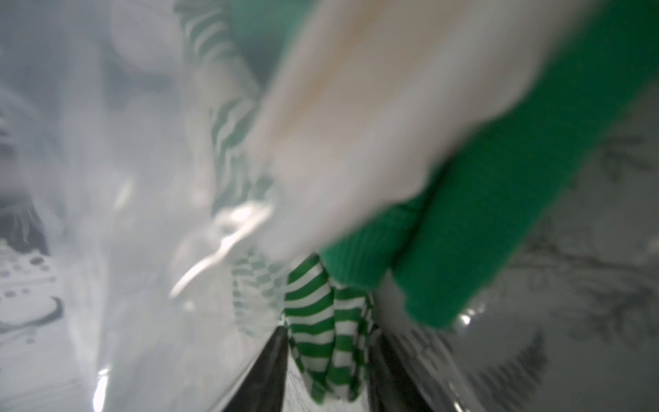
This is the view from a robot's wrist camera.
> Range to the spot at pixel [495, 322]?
0.061 m, roughly.
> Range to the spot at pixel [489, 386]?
0.064 m, roughly.
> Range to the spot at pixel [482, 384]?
0.066 m, roughly.
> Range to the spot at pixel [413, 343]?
0.083 m, roughly.
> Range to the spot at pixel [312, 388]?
0.089 m, roughly.
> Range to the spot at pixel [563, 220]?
0.047 m, roughly.
